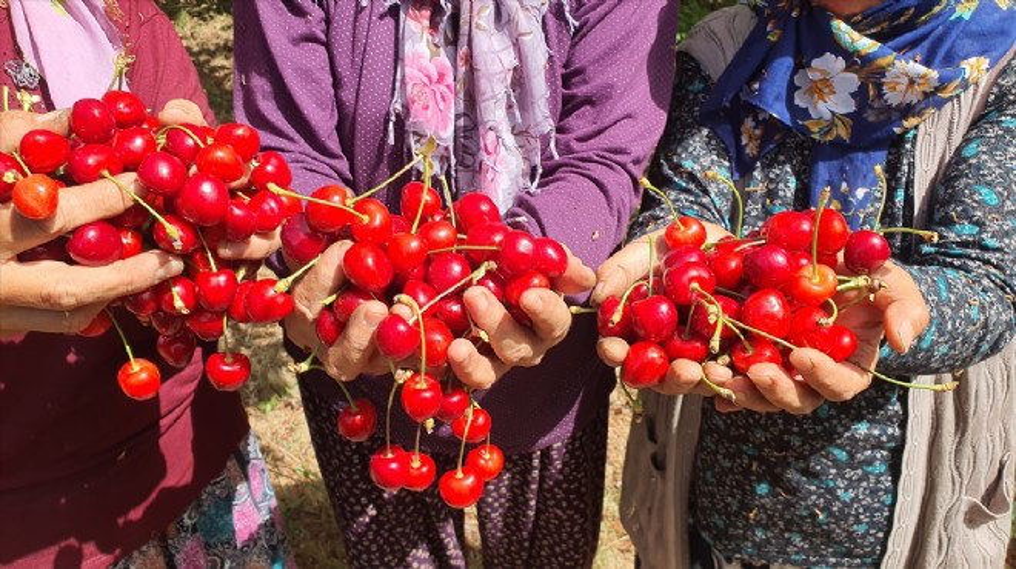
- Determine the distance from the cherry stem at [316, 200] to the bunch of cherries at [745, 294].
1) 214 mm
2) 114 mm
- 1
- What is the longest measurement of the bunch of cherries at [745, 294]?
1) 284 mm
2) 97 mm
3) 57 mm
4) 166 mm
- 4
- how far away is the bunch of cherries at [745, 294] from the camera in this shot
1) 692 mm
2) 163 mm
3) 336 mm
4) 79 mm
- 1
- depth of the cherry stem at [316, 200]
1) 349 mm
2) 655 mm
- 2
